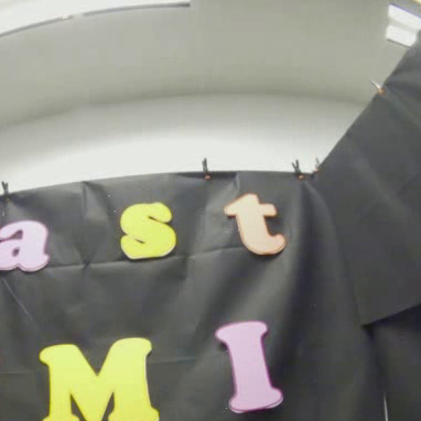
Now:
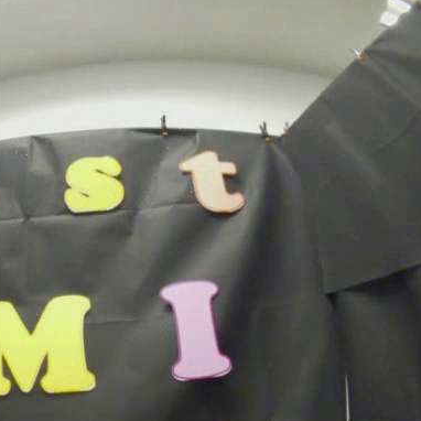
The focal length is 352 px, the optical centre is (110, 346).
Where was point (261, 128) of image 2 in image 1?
[295, 166]
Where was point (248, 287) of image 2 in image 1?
[294, 324]
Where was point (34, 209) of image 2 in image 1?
[93, 256]
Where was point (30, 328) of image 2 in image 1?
[96, 369]
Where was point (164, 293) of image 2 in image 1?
[219, 334]
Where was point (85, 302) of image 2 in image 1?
[146, 344]
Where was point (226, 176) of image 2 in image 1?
[267, 218]
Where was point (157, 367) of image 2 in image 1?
[215, 401]
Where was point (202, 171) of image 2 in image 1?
[245, 214]
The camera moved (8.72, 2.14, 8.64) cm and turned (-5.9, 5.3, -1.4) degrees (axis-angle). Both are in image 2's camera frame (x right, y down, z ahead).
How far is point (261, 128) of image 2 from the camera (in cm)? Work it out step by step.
Match in image 1: (295, 166)
Lens distortion: too large to triangulate
Depth ≈ 104.3 cm
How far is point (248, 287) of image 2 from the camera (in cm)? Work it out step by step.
Match in image 1: (294, 324)
Lens distortion: too large to triangulate
Depth ≈ 95.9 cm
